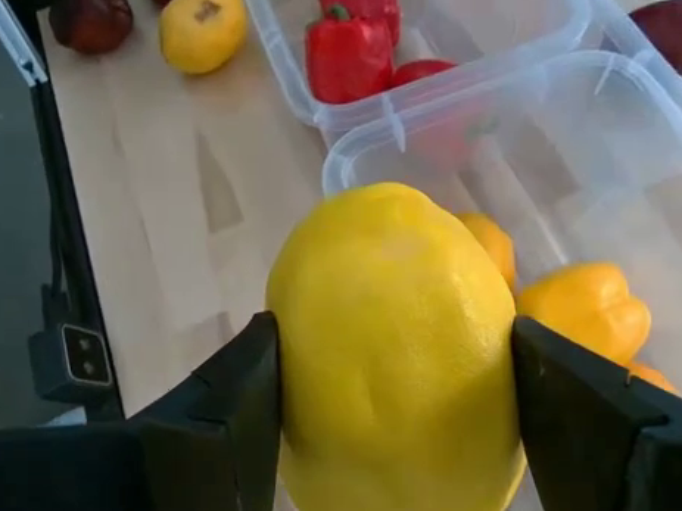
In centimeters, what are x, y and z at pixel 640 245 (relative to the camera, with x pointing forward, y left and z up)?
(36.3, -23.8, 0.8)

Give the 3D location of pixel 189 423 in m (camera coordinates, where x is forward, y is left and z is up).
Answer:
(0.062, 0.019, -0.022)

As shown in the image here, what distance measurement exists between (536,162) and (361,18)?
19.4cm

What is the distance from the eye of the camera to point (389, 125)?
25.6cm

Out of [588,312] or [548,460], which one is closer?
[548,460]

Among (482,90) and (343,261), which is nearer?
(343,261)

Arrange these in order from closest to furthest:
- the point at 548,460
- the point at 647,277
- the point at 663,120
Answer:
1. the point at 548,460
2. the point at 663,120
3. the point at 647,277

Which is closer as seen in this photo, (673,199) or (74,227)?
(673,199)

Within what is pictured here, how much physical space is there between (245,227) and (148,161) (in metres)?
0.123

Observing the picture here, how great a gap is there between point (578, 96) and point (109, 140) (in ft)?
1.343

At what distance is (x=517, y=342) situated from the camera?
0.309 ft

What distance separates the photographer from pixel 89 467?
0.037 metres

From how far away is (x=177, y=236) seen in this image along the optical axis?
0.417 m

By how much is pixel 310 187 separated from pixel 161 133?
16.1cm

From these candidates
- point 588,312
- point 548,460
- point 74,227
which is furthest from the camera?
point 74,227

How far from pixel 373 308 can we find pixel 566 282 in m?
0.233

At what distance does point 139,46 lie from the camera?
1.674 ft

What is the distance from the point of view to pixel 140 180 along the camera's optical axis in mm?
445

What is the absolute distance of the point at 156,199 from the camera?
0.434m

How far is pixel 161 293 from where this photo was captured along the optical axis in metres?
0.398

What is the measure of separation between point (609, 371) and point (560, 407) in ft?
0.033

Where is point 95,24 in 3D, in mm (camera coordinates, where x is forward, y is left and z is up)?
(473, 238, 225)

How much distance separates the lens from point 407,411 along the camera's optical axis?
0.090 meters
